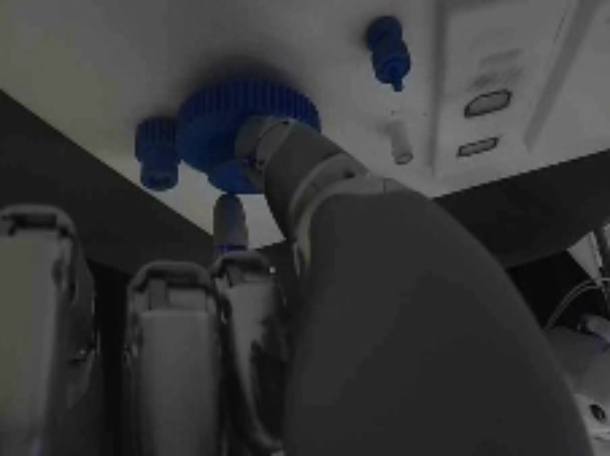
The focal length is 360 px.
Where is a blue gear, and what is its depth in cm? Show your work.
Location: (211, 122)
Edge pixels: (200, 168), (282, 86)
Size in the image = √((282 - 200)² + (168 - 86)²) = 116 px
Real size ≈ 4.5 cm
Depth = focal length × real size / size in the image = 360 × 4.5 / 116 = 14.0 cm
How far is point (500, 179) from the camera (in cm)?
25.3
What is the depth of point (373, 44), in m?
0.121
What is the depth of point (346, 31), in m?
0.122
